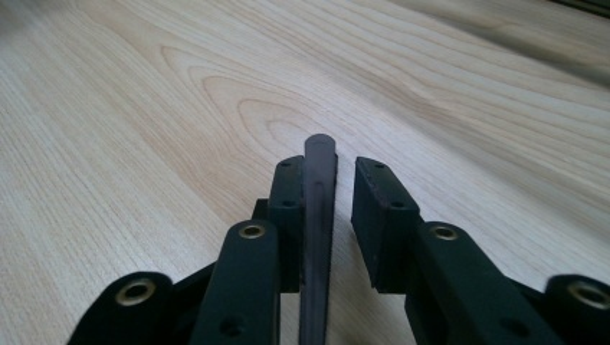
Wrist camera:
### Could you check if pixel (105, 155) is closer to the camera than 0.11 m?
no

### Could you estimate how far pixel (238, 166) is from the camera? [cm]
13.4 cm or so.

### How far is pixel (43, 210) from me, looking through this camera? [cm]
Looks like 13.4 cm.

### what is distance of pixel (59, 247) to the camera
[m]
It's about 0.123 m away.

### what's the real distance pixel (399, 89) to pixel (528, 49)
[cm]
The distance is about 6.9 cm.

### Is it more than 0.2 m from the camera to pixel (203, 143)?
no

